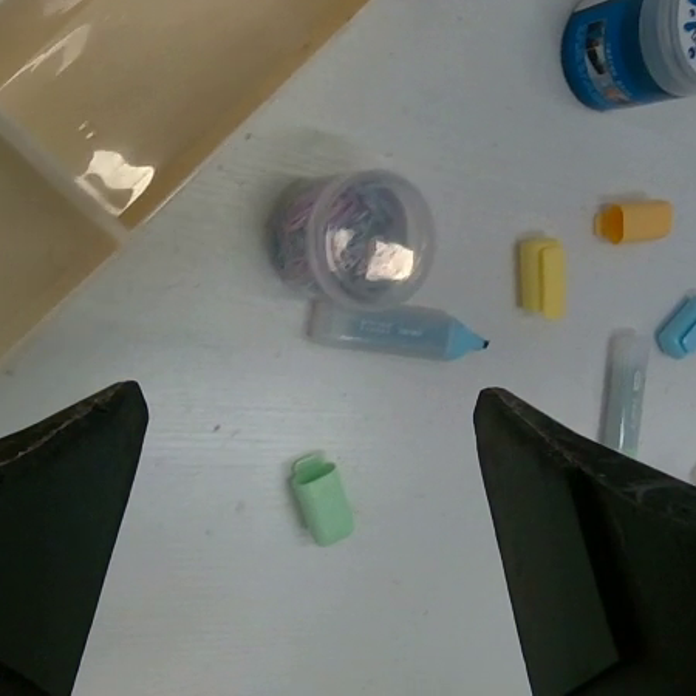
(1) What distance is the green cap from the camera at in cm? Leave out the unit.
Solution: 30.2
